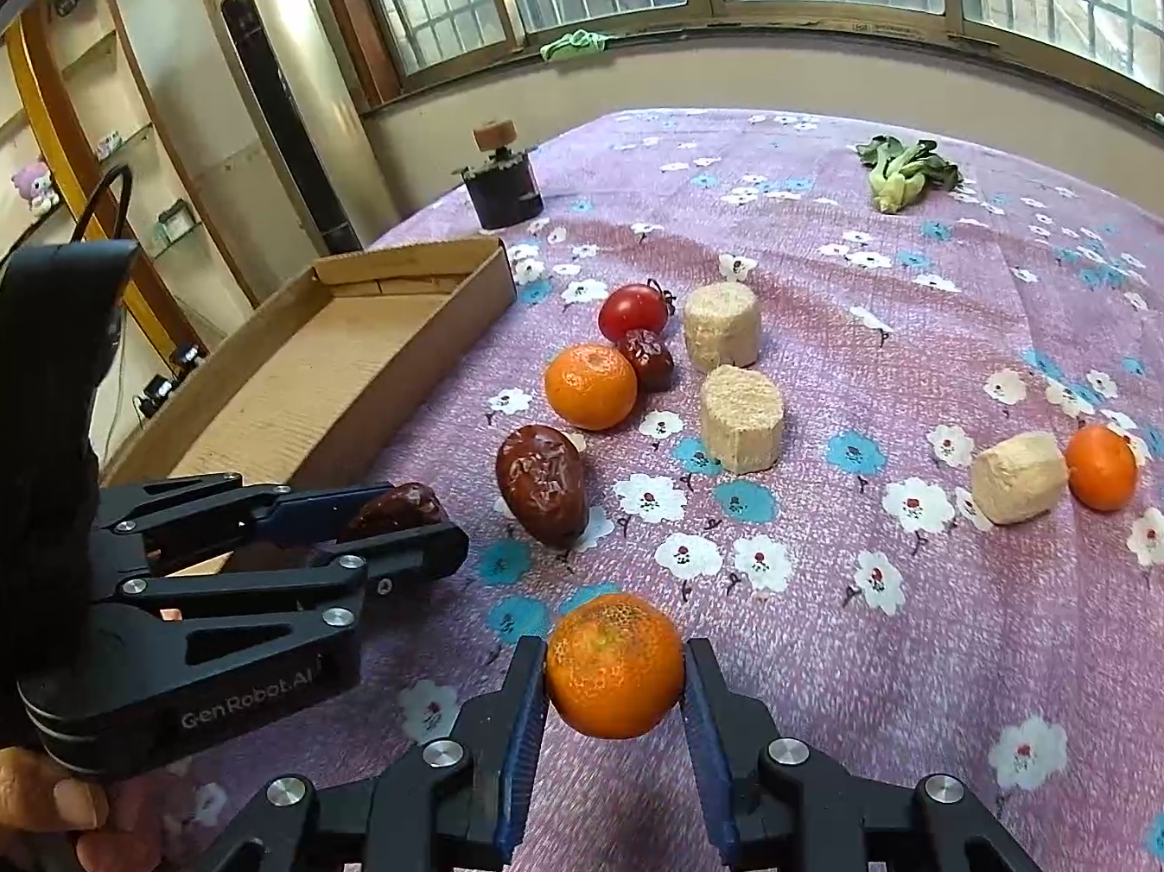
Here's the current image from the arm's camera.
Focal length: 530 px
With the gripper opened to 1cm, will the small orange at (613,671) fit between the fingers?
No.

Find the distance between the green vegetable at (900,173) and the tomato at (637,305). Report lengths in centimeters.
Roughly 27.6cm.

